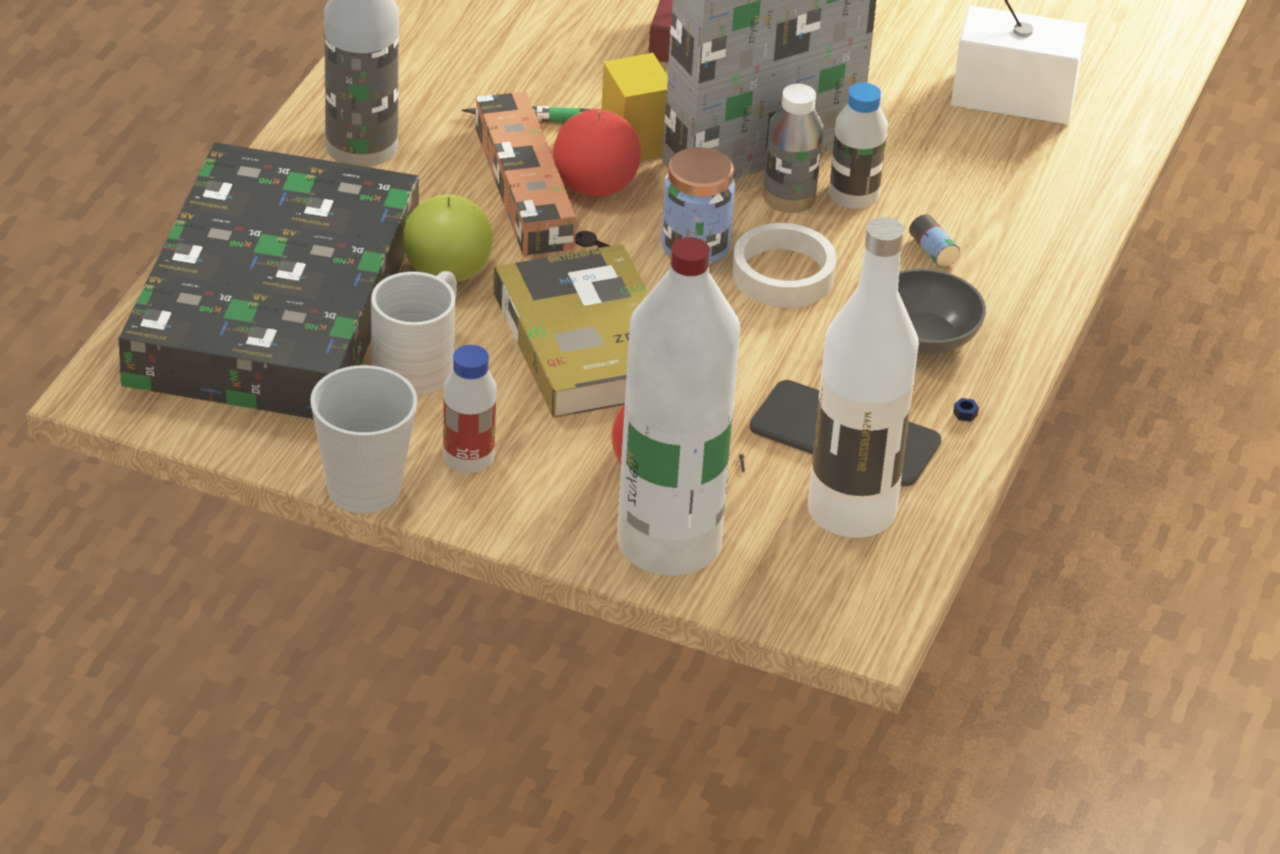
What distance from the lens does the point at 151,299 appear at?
318.2cm

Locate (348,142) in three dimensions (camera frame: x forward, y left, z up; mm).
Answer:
(3414, 272, 266)

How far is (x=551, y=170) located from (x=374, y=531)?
0.468 metres

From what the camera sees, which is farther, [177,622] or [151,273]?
[177,622]

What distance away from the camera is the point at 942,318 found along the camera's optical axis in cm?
329.7

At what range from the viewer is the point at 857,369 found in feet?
9.709

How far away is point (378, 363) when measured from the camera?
3.183 m

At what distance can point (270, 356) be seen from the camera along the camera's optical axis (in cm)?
313.3

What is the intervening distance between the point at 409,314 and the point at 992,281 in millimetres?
543

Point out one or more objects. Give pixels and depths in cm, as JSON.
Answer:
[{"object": "bottle", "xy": [858, 149], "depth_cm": 337.4}, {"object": "cup", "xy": [364, 435], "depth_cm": 299.6}]

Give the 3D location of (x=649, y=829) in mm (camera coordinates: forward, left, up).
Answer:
(3825, -10, -421)

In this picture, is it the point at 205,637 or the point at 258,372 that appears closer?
the point at 258,372

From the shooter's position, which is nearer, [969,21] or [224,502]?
[969,21]

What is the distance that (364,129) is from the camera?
3.402 m

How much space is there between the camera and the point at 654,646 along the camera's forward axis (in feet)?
13.222

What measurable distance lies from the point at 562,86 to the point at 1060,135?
483 mm

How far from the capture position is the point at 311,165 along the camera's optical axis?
333.8 cm

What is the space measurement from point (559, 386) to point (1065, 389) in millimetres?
1365
